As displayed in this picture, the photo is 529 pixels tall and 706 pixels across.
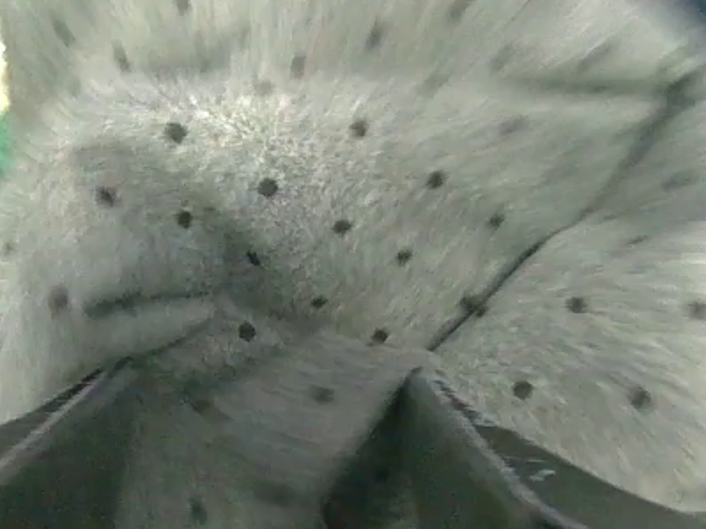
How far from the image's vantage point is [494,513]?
0.274 feet

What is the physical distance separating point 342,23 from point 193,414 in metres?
0.08

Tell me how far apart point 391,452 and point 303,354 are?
26mm

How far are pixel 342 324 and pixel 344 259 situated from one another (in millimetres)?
14

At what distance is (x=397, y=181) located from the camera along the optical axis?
141 mm

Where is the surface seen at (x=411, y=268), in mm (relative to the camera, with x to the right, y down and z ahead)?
(12, 1, 145)

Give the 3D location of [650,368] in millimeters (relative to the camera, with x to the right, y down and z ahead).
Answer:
(58, 20, 138)

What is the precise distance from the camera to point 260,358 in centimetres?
13.7

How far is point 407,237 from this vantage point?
143mm

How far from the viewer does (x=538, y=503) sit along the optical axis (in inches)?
3.04

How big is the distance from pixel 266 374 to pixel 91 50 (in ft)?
0.25

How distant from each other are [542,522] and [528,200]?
0.09m

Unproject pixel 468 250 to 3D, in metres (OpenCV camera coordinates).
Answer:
(0.024, -0.003, 0.148)

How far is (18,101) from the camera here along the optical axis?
5.89 inches

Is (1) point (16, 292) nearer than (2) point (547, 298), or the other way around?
(1) point (16, 292)

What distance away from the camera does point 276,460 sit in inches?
5.09

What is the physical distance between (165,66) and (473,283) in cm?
7.9

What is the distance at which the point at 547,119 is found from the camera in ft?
0.49

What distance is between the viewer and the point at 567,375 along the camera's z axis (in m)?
0.14
